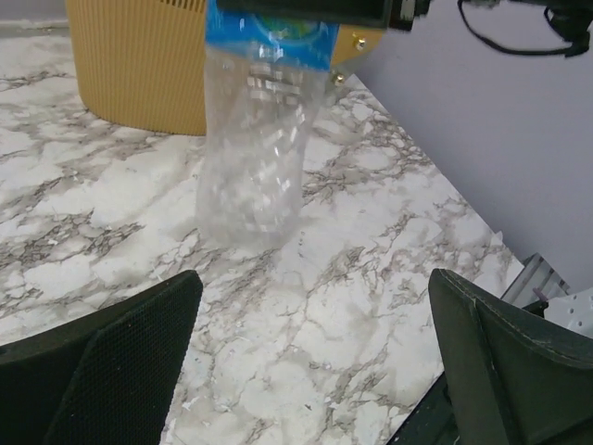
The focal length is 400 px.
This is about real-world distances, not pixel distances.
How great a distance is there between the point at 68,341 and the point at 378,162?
2.260 ft

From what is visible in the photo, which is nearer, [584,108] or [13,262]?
[13,262]

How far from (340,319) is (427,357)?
0.14 m

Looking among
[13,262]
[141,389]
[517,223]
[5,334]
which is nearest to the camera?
[141,389]

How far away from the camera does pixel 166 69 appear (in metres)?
0.48

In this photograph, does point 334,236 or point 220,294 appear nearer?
point 220,294

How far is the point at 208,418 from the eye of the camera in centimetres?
41.1

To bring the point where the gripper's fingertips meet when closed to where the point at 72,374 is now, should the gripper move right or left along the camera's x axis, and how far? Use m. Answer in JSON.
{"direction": "left", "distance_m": 0.049}

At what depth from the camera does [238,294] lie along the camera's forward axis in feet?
1.62

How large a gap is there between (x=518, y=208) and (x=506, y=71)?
10.20 inches

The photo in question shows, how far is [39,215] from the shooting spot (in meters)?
0.46

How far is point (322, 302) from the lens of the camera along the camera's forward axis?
531 mm

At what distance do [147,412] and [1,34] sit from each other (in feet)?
2.12

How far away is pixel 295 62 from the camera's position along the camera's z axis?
0.690ft

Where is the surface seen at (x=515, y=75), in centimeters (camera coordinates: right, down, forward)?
(38.3, -25.8, 67.0)

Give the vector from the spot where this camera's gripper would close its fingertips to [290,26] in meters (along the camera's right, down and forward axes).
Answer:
(-0.009, -0.117, 0.051)

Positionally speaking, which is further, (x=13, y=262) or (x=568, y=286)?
(x=568, y=286)

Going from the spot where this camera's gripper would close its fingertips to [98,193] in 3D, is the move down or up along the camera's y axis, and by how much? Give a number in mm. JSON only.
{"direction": "up", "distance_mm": 55}

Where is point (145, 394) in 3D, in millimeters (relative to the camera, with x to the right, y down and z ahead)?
(-39, 45, 108)

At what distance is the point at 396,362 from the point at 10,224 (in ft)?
1.55

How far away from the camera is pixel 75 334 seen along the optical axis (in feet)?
0.29

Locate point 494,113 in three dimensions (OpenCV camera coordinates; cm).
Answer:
(37.1, -20.4, 72.2)

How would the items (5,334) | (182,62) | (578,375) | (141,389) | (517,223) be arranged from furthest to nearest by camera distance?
(517,223)
(182,62)
(5,334)
(141,389)
(578,375)

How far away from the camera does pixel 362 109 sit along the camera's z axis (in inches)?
31.48

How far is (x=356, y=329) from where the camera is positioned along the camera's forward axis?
20.74 inches

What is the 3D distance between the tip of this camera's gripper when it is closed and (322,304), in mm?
392

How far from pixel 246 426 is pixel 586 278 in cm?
67.9
